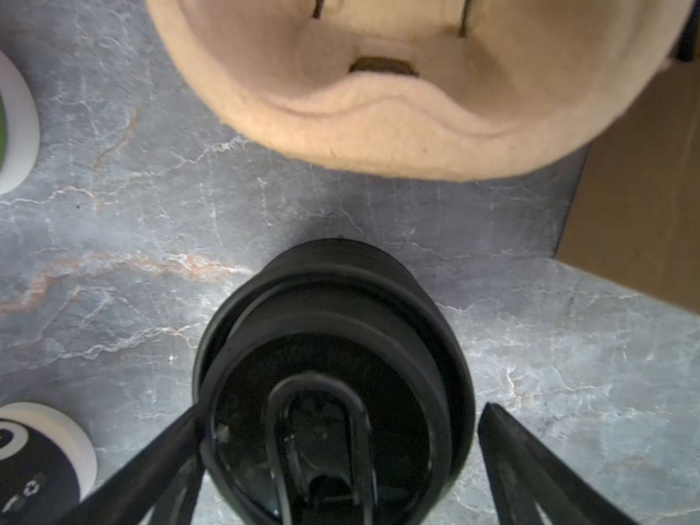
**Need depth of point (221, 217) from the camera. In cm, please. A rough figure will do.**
Its depth is about 12 centimeters.

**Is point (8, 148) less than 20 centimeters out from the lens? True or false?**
true

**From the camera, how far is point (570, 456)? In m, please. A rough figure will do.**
About 0.15 meters from the camera.

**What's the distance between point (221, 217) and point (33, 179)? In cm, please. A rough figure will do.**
Around 8 centimeters, point to point.

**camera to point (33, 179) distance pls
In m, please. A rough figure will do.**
That's 0.12 meters.

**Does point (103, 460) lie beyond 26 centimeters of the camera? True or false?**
false

